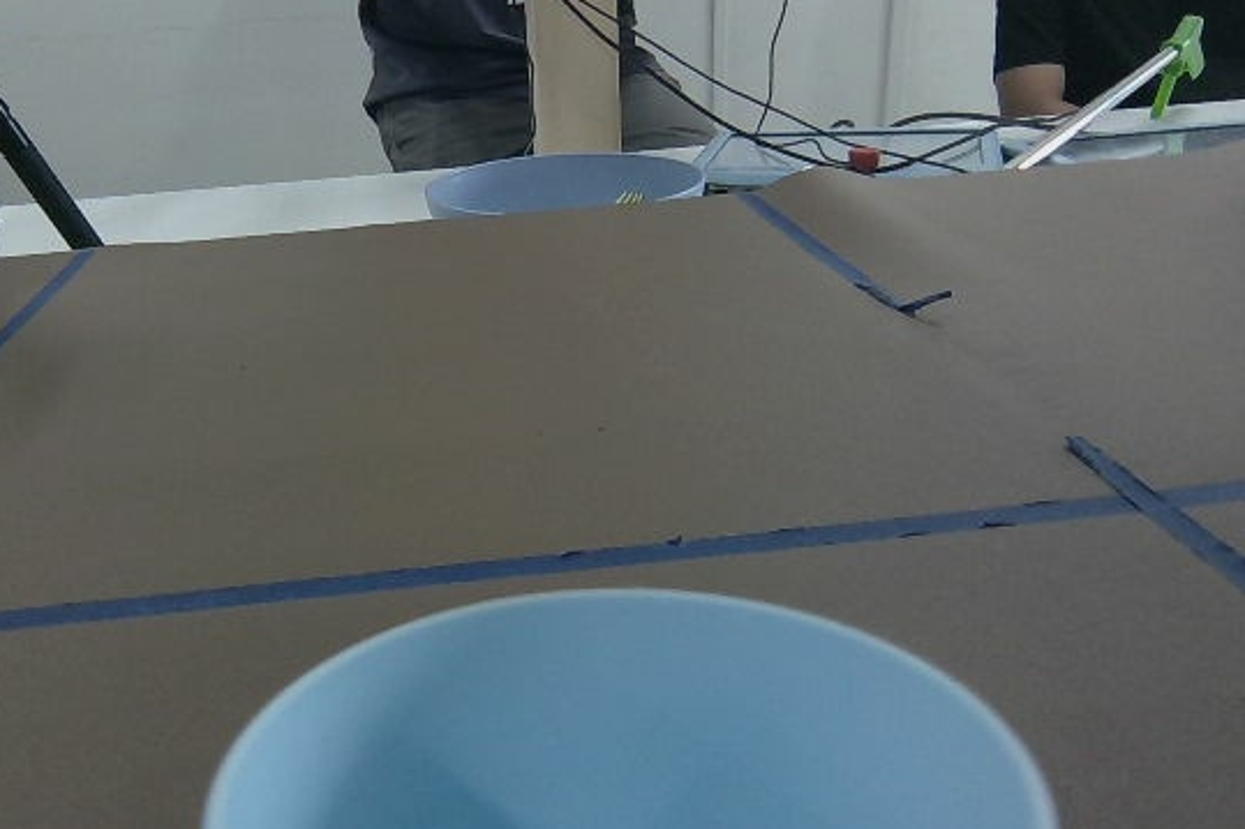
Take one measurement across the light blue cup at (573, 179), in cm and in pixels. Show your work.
Real span ≈ 19.9 cm
Edge pixels: (425, 192), (701, 169)
Apparent span = sqrt((701 - 425)^2 + (192 - 169)^2) = 277 px
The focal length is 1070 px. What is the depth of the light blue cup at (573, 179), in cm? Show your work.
Distance from the camera = focal length * real span / apparent span = 1070 * 19.9 / 277 = 76.9 cm
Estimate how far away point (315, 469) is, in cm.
35.9
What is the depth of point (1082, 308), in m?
0.45
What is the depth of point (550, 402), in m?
0.40
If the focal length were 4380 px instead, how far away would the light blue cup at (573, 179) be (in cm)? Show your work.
Distance from the camera = focal length * real span / apparent span = 4380 * 19.9 / 277 = 314.7 cm
